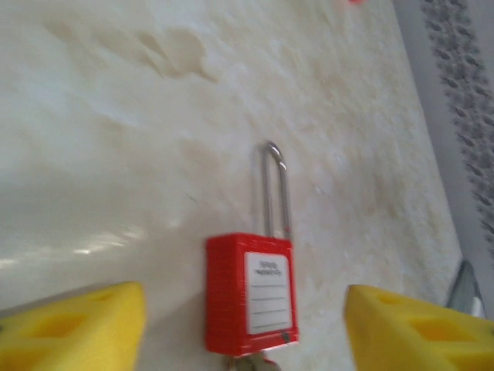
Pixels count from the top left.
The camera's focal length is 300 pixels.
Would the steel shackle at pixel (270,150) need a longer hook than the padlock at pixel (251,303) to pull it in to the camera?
Yes
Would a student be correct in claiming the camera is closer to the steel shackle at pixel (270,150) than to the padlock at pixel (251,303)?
No
